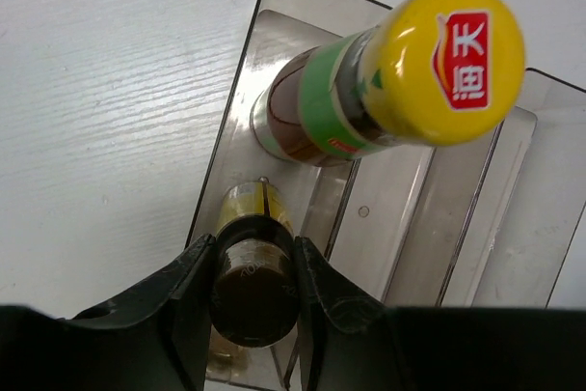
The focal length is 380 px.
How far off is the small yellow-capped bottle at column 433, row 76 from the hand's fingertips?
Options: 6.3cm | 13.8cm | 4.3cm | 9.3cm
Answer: 9.3cm
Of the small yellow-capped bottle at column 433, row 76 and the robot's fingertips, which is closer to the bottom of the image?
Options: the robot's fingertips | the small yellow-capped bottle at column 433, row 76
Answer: the robot's fingertips
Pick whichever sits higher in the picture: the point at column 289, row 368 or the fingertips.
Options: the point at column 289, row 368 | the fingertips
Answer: the fingertips
